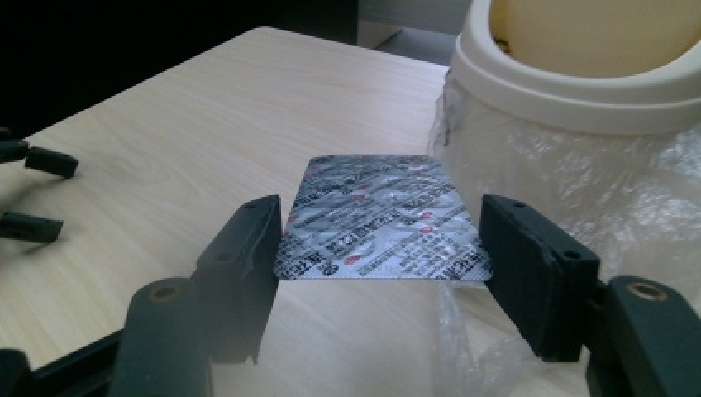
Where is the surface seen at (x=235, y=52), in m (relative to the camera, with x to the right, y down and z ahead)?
(-0.184, -0.236, 0.578)

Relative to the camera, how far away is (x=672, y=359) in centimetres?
4.9

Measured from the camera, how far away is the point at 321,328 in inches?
9.38

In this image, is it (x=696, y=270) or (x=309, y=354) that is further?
(x=309, y=354)

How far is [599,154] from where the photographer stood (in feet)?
0.555

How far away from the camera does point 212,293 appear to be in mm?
68

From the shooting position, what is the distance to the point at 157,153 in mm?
398

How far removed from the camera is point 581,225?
0.583ft

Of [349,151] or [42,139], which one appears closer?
[349,151]

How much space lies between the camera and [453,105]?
0.219 m

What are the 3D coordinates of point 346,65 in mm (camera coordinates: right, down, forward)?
(-5, -188, 509)

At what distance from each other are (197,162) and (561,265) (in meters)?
0.373

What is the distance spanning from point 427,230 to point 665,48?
0.179 m

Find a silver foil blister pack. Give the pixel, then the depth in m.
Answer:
(379, 219), 0.106 m

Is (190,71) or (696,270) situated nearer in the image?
(696,270)

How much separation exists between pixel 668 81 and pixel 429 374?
0.612ft

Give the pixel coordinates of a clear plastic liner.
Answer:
(579, 194)

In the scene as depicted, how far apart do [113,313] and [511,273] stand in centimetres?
28.4

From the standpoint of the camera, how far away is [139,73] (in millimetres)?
829
